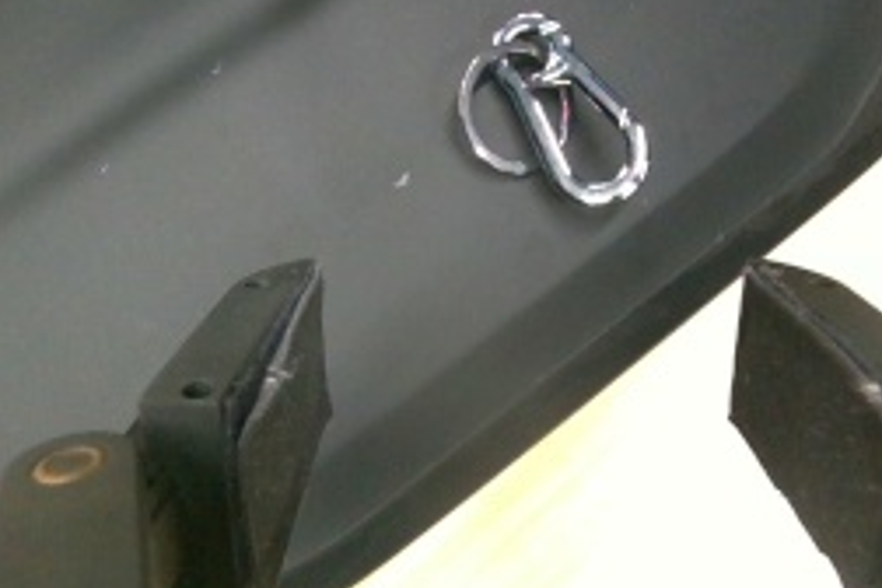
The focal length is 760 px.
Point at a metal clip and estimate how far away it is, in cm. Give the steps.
Pixel: (533, 40)
Edge pixels: (479, 52), (625, 198)
Span in pixels = sqrt((625 - 479)^2 + (198 - 52)^2) = 206 px
True span: about 4.9 cm
Distance = focal length * true span / span in pixels = 760 * 4.9 / 206 = 18.1 cm
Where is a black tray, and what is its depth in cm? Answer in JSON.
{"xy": [89, 61], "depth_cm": 16.5}
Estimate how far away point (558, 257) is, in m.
0.179
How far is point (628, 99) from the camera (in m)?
0.186
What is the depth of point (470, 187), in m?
0.177
